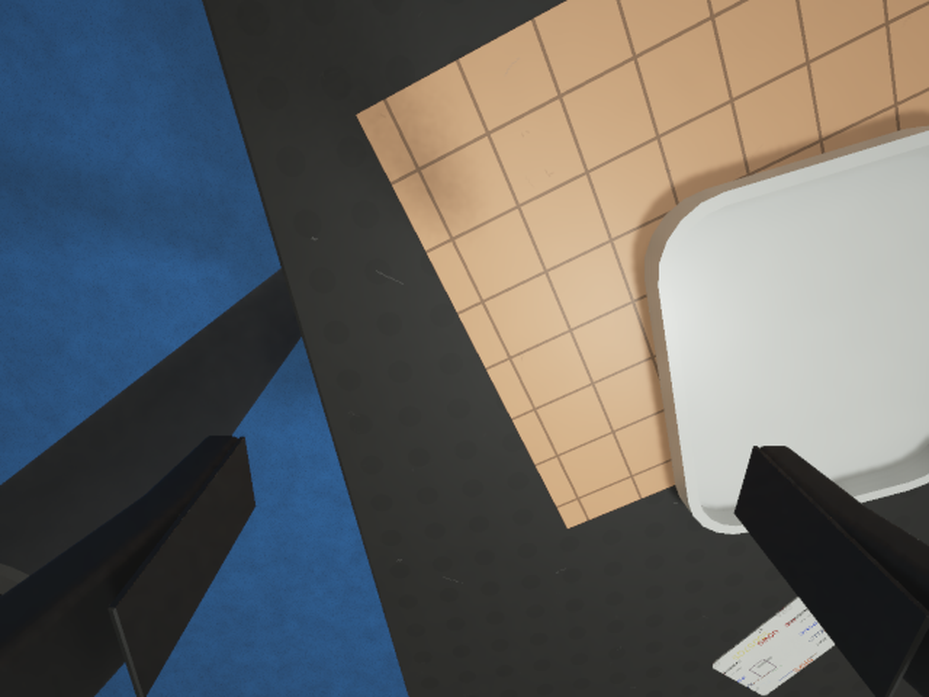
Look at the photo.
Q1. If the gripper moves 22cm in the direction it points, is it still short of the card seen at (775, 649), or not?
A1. no

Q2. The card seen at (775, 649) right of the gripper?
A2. yes

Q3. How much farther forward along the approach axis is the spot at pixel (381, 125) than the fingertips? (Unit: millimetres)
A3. 116mm

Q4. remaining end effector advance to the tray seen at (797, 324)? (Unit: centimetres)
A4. 12.2cm

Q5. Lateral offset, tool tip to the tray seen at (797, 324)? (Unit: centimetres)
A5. 14.3cm right

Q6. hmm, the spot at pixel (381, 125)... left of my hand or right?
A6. left

